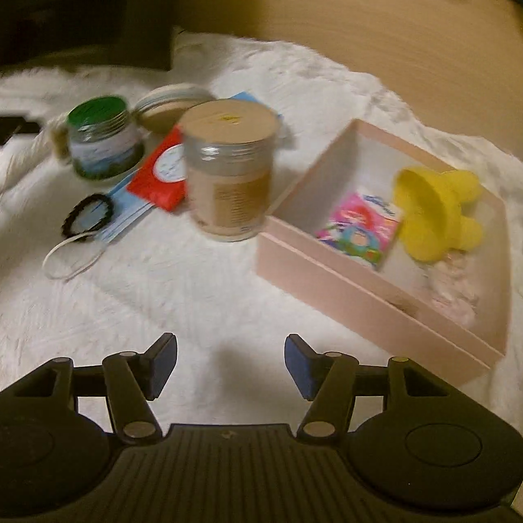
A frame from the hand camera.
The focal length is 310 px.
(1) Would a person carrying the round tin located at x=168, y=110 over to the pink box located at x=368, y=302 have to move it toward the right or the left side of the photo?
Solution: right
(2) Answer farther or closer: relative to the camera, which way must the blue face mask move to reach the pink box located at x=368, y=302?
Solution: closer
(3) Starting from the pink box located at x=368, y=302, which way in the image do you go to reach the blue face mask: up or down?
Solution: up
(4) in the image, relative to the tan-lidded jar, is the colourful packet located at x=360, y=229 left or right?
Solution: right
